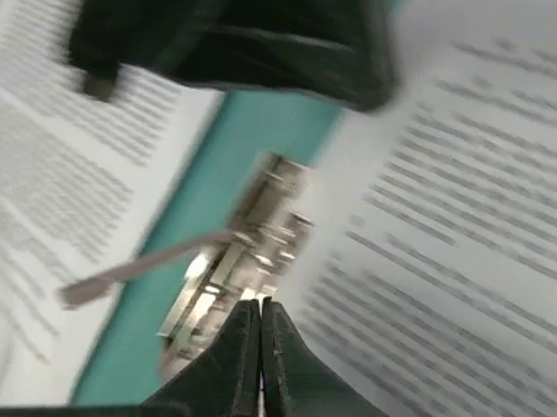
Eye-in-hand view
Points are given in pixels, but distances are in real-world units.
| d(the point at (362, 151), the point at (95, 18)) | 100 millimetres |
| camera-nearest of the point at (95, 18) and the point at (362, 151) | the point at (95, 18) |
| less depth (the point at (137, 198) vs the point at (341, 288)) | the point at (341, 288) |
